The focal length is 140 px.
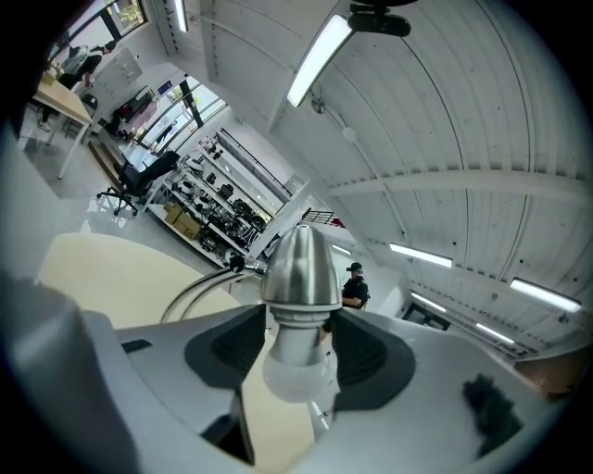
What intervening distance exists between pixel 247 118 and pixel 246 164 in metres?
1.107

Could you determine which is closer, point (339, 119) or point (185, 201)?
point (339, 119)

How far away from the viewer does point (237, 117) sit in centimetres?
597.2

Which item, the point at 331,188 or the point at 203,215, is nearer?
the point at 203,215

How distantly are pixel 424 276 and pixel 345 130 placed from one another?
411.3 cm

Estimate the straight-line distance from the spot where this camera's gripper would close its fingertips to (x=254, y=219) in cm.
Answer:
243.5

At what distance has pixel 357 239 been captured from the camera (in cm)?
392.7

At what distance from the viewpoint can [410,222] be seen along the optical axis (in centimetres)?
216.7

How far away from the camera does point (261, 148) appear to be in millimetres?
7087

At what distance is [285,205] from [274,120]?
5.543 feet

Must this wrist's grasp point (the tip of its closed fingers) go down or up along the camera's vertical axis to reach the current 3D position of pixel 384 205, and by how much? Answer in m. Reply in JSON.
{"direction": "up", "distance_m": 0.667}

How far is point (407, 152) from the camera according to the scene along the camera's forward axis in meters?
1.265

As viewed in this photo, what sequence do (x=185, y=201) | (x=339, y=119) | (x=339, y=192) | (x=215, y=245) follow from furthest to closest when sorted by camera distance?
(x=339, y=192), (x=215, y=245), (x=185, y=201), (x=339, y=119)

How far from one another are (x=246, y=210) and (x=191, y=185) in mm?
1120

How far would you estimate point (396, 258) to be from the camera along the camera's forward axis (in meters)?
3.587

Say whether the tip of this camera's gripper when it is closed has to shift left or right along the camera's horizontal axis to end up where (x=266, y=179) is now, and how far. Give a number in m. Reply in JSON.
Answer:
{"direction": "left", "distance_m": 0.589}

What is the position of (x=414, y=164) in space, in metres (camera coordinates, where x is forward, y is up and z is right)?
(1.312, 0.915, 1.421)

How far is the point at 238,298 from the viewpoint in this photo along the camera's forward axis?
2087 mm

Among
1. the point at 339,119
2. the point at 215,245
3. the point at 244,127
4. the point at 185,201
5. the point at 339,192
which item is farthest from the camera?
the point at 244,127

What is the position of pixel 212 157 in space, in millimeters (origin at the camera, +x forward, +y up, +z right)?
(1978, 1385, -1493)

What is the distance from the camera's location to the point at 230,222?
2.346 metres

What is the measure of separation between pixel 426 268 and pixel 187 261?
496.6 centimetres

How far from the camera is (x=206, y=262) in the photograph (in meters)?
2.163

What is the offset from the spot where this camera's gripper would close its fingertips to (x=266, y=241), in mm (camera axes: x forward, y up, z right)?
(2681, -7, -666)

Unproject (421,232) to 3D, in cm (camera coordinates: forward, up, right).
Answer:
(212.6, 10.2, 227.4)

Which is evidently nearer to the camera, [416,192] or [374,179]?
[416,192]

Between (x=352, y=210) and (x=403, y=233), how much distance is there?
4.397ft
